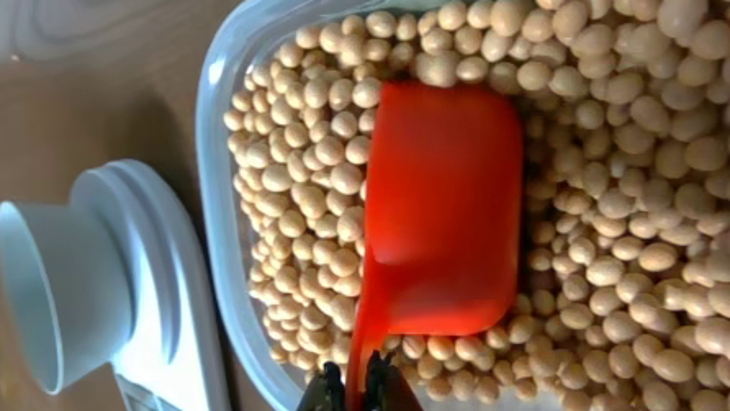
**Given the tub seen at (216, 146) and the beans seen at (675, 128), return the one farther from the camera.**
tub

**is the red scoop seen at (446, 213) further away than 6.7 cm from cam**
Yes

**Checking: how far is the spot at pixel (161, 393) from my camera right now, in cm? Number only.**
35.0

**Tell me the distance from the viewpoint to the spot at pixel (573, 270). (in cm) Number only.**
11.2

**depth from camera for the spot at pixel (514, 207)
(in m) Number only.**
0.110

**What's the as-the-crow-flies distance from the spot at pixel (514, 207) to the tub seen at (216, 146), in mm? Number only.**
87

